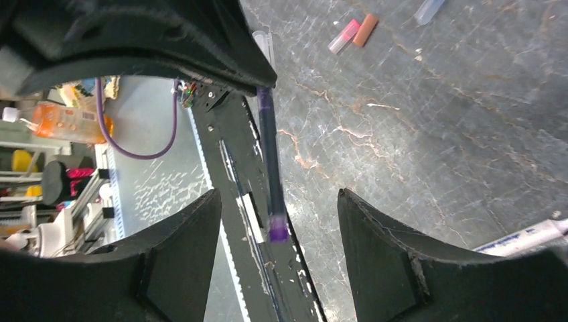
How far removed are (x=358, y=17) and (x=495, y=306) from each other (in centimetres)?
32.5

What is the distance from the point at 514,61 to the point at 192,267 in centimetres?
26.8

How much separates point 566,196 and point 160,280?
258mm

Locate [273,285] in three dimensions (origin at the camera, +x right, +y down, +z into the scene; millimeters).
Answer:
(-11, 155, 362)

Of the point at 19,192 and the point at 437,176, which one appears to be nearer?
the point at 437,176

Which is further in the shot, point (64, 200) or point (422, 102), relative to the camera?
point (64, 200)

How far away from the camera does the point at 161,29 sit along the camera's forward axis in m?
0.10

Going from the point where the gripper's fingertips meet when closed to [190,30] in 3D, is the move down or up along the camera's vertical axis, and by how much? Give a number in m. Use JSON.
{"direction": "up", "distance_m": 0.067}

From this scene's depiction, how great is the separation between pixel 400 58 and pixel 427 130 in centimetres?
7.5

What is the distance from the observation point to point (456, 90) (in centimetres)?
24.6

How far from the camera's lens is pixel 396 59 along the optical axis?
0.28m

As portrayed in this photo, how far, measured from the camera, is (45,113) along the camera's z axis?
643 mm

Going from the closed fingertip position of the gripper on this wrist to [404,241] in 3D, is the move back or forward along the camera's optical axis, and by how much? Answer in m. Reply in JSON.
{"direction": "back", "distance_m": 0.069}

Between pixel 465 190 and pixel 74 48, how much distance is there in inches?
10.48

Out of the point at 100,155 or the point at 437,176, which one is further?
the point at 100,155

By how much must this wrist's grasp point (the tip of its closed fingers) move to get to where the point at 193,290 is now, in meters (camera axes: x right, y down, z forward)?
(-0.030, 0.029, -0.048)

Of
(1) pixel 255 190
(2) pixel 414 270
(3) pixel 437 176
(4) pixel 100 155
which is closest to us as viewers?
(2) pixel 414 270

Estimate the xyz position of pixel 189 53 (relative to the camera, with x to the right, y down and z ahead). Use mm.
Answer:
(-40, -46, 123)

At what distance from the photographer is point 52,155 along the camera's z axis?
4.17 meters

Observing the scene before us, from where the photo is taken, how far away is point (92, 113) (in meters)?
0.72

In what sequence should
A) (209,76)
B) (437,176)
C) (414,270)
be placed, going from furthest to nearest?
(437,176) → (209,76) → (414,270)

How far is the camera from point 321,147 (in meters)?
0.33

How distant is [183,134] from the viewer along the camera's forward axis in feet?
1.71

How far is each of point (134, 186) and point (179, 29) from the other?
2.035 ft

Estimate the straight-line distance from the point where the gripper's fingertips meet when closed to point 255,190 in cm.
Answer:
25.0

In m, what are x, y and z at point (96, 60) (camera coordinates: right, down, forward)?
(-0.064, -0.035, 0.098)

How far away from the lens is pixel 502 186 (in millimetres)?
221
